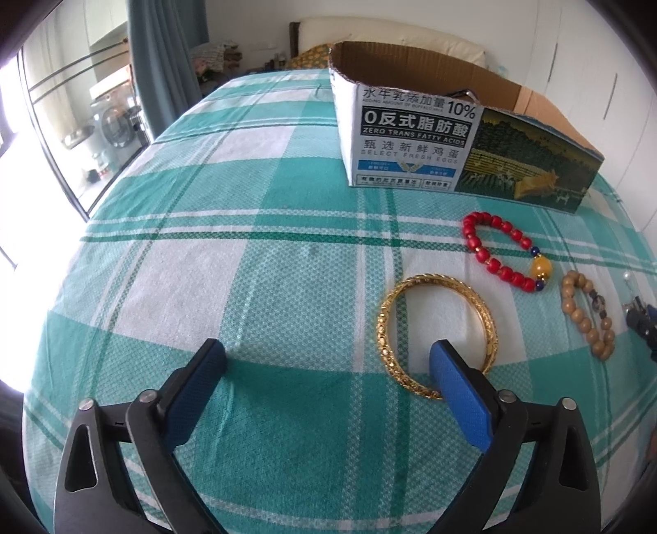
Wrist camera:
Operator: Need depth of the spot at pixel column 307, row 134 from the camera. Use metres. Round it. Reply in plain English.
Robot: The estimated depth of the spot at pixel column 307, row 134 from the camera is 0.23 m.
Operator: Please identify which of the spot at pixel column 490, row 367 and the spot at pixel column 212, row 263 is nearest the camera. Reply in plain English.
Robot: Checking the spot at pixel column 490, row 367 against the spot at pixel column 212, row 263, the one with less depth is the spot at pixel column 490, row 367.
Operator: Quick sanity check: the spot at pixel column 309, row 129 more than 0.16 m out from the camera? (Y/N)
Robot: Y.
